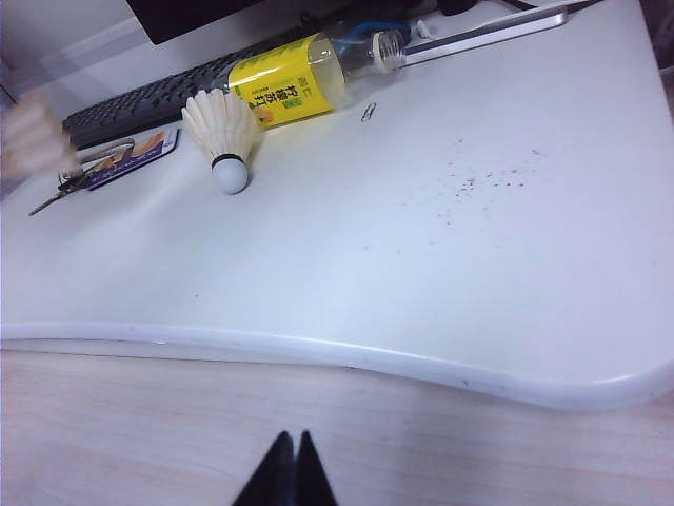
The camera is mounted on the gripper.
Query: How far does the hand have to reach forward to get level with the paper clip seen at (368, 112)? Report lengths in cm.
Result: About 33.2cm
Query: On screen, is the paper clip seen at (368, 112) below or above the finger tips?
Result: Above
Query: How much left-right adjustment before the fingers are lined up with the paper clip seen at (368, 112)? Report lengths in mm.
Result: Right 22mm
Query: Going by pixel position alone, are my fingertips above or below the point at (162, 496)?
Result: Above
